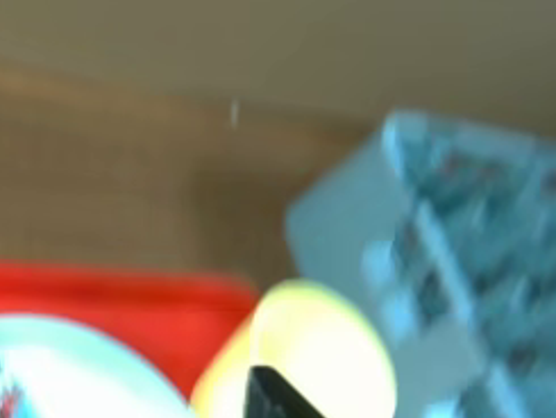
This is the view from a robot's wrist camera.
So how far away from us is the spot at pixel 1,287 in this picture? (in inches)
about 14.6 inches
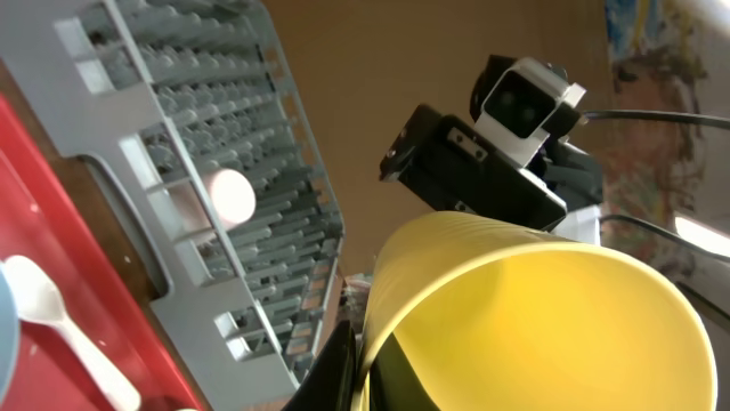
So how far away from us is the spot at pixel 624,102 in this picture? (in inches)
about 94.4 inches
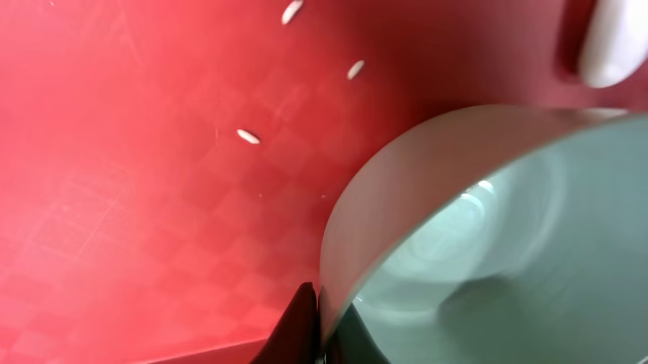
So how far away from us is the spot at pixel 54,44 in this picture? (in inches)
about 2.9 inches
